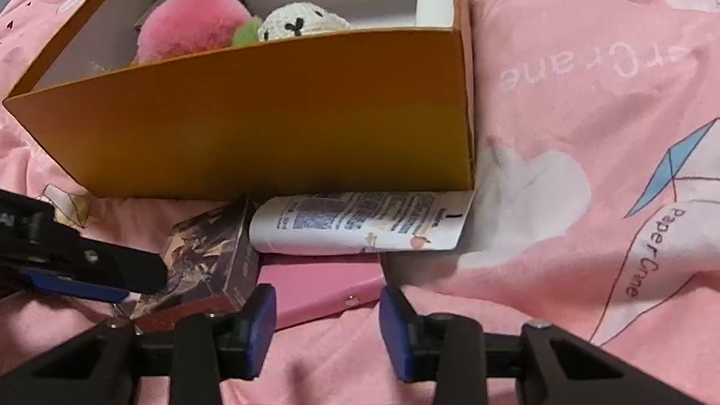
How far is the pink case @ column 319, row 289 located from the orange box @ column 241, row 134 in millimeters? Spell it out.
Eighty-nine millimetres

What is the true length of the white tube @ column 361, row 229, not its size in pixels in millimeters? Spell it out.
One hundred fourteen millimetres

